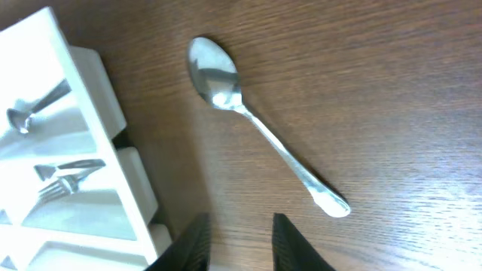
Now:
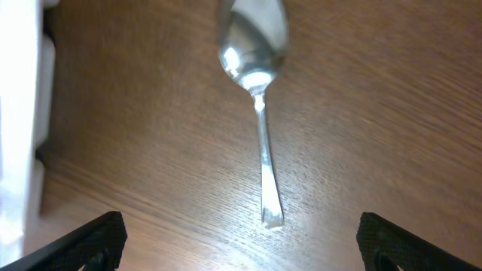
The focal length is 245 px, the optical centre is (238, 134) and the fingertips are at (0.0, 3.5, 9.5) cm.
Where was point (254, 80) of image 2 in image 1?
[234, 101]
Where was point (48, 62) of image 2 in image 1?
[136, 160]
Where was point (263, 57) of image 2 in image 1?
[232, 84]
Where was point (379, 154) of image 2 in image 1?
[384, 91]
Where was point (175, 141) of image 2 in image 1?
[222, 172]
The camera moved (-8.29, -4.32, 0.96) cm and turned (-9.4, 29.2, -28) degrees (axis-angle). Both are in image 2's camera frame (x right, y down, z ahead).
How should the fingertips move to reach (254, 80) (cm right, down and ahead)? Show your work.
Match in image 1: (234, 101)
Lens distortion: small
Corrected for the turn = (234, 101) rotated by (9.4, -29.2, 28) degrees = (130, 21)
Parallax in x = 130 - 254 = -124 px
Pixels from centre = 130 - 238 = -108 px
Depth = (focal length * move right - pixels from centre * move ahead) / parallax = (245 * (-8.29) - (-108) * 0.96) / (-124) = (-2031.05 - (-103.68)) / (-124) = -1927.37 / (-124) = 15.5 cm
Right of the camera = (x - centre x) * depth / focal length = (254 - 238) * 15.5 / 245 = 1.0 cm
Down from the camera = (y - centre y) * depth / focal length = (80 - 134) * 15.5 / 245 = -3.4 cm
From the fingertips = (right, down, depth) - fingertips = (1.0, -3.4, 15.5) - (0.0, 3.5, 9.5) = (1.0, -6.9, 6.0) cm
Between the fingers? no
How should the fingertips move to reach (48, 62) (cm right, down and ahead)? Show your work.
Match in image 1: (136, 160)
Lens distortion: small
Corrected for the turn = (136, 160) rotated by (9.4, -29.2, 28) degrees = (-59, 5)
Parallax in x = -59 - 48 = -107 px
Pixels from centre = -59 - 238 = -297 px
Depth = (focal length * move right - pixels from centre * move ahead) / parallax = (245 * (-8.29) - (-297) * 0.96) / (-107) = (-2031.05 - (-285.12)) / (-107) = -1745.93 / (-107) = 16.3 cm
Right of the camera: about -12.8 cm
Down from the camera: about -4.8 cm
From the fingertips = (right, down, depth) - fingertips = (-12.8, -4.8, 16.3) - (0.0, 3.5, 9.5) = (-12.8, -8.3, 6.8) cm
Between the fingers? no
